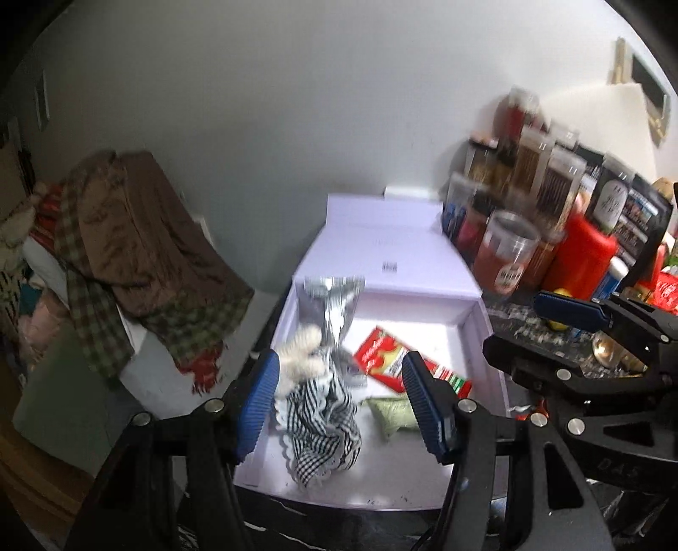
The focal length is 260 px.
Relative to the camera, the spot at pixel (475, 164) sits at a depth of 390 millimeters.
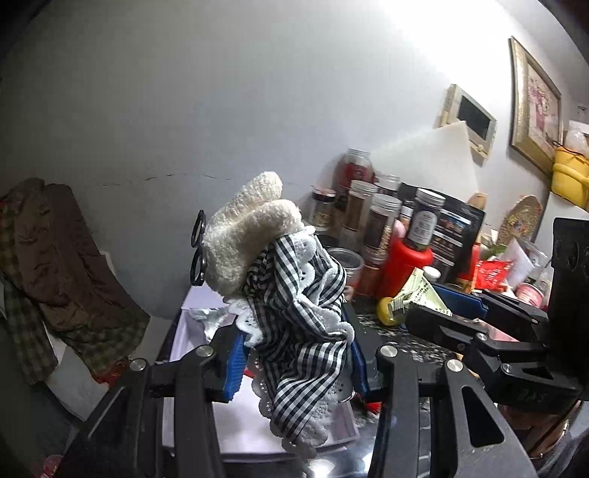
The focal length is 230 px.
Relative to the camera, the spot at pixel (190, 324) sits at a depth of 325 millimeters.
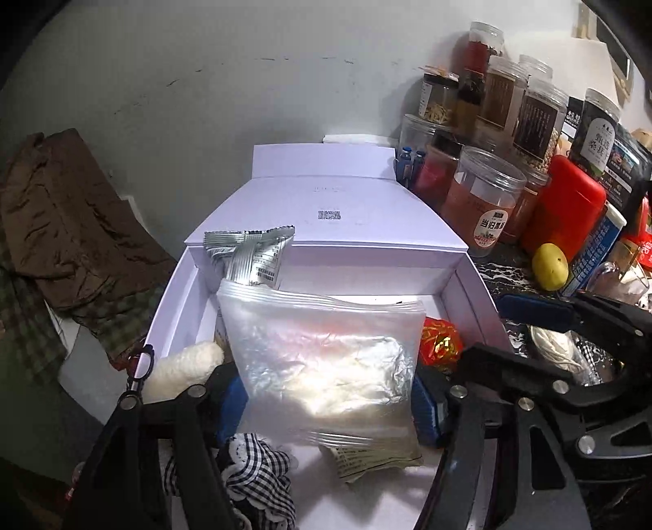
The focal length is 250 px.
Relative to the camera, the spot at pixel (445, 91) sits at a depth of 270 millimeters.
